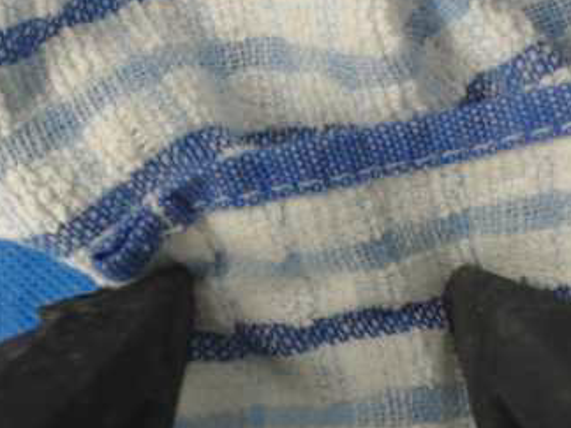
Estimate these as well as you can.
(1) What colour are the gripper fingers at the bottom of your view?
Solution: Black or dark grey
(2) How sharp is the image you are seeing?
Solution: The image is somewhat soft and low in resolution, though the fabric's weave is still visible.
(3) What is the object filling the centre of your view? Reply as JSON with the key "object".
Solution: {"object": "striped cloth"}
(4) How far does the camera sit from point (372, 140)? Measure in centimeters. Just the number.
Solution: 15.2
(5) How far does point (281, 393) lie from the point of view of this shot? Measure in centimeters. Just the number.
Solution: 15.9
(6) In this picture, how far from the camera is the towel @ (328, 43)? Measure in centimeters. Just the number.
Solution: 15.3
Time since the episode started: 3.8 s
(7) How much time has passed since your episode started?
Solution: 3.8 s
